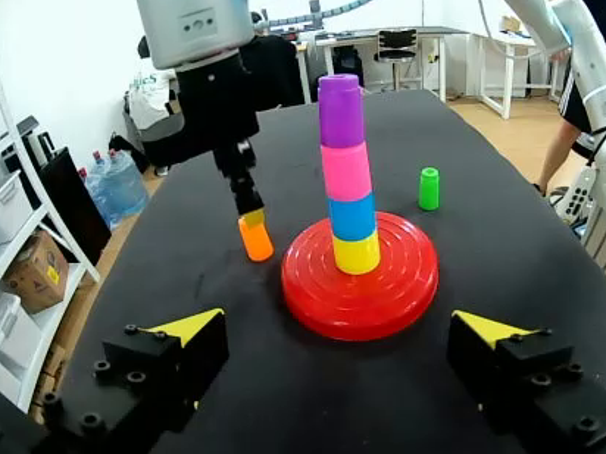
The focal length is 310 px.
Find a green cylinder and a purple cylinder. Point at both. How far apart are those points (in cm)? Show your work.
Green cylinder: pixel (428, 199), depth ≈ 40.2 cm
Purple cylinder: pixel (340, 91), depth ≈ 21.7 cm
Offset in the image plane ≈ 14.2 cm
Depth offset = 40.2 - 21.7 = 18.5 cm
Straight-line distance = √(offset in the image plane² + depth offset²) = √(14.2² + 18.5²) = 23.3 cm
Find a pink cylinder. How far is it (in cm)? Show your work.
Position in the image: (346, 172)
Edge pixels: (324, 174), (368, 170)
Size in pixels = √((368 - 324)² + (174 - 170)²) = 44 px
Physical size ≈ 3.6 cm
Depth = focal length × physical size / size in pixels = 310 × 3.6 / 44 = 25.4 cm
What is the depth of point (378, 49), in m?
2.37
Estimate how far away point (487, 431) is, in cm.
17.3
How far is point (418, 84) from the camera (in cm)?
307.8
